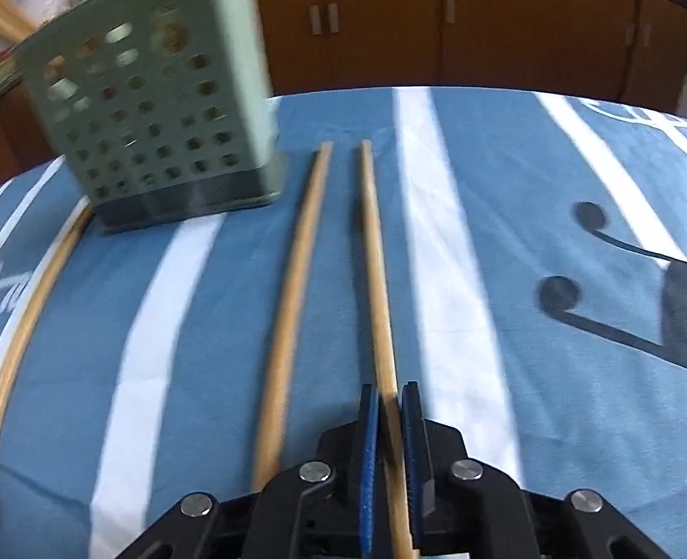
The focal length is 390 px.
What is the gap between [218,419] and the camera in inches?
5.23

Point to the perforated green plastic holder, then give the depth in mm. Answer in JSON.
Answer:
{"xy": [153, 106], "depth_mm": 165}

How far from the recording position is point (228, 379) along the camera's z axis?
0.473 ft

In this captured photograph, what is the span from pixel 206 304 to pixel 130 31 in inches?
5.38

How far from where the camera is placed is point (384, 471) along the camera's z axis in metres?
0.112

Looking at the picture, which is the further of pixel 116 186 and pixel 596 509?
pixel 116 186

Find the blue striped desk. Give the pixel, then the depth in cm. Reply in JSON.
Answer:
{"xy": [611, 194], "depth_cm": 19.4}

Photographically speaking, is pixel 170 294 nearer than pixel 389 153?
Yes

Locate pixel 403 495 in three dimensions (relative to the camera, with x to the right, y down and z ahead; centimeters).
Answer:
(1.7, 6.6, 10.5)

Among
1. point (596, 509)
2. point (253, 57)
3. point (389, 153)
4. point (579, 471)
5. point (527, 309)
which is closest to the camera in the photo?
point (596, 509)

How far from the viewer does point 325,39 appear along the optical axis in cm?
112.2

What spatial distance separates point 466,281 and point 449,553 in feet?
0.388

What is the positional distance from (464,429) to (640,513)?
74 millimetres

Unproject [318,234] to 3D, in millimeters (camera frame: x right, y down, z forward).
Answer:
(-13, -22, 193)

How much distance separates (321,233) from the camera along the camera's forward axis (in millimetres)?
193

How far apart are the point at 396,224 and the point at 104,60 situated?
0.573ft

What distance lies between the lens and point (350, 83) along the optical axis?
1.250 meters

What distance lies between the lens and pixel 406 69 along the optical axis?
3.955ft

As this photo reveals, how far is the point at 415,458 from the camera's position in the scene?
0.082 metres
